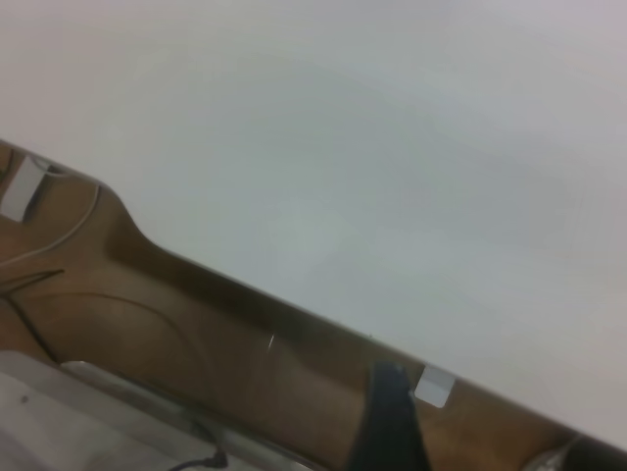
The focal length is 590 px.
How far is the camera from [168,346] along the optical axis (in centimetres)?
124.7

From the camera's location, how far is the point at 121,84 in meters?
0.441

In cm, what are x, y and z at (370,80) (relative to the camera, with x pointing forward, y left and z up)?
(42.1, -4.4, 11.3)

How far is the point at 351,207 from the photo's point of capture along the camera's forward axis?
1.323 feet

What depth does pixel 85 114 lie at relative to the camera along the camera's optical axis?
43.9cm

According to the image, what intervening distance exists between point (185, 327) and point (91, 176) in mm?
859

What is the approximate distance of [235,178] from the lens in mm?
416

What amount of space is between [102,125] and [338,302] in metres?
0.215

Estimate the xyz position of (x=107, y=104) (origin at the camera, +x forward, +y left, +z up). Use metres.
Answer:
(0.439, 0.147, 0.099)

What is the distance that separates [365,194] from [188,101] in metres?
0.146

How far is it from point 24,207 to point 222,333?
0.538 meters

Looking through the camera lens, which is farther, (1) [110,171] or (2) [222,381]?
(2) [222,381]

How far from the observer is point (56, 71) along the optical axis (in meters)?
0.449

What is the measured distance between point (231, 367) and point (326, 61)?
35.31 inches

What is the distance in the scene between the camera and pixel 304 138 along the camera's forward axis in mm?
418

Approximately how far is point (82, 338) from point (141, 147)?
0.960 meters

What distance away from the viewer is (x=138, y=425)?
654 mm

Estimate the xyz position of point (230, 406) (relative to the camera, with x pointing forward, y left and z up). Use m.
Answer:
(1.205, 0.156, -0.335)

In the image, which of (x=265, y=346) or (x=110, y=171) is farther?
(x=265, y=346)

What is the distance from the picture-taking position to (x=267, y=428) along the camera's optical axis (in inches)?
46.76

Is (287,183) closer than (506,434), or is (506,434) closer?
(287,183)
